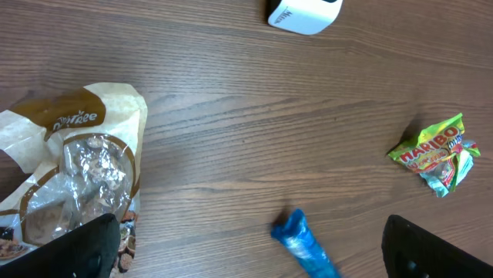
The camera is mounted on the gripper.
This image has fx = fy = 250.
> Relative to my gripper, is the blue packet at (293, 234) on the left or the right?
Going by the photo, right.
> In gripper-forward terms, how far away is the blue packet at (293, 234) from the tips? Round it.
8 in or so.
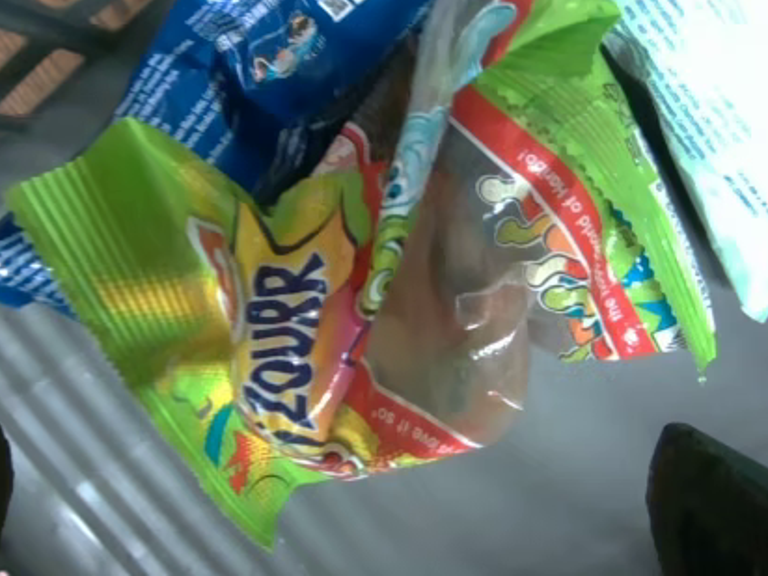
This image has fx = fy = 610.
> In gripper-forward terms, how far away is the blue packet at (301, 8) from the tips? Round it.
3 in or so.
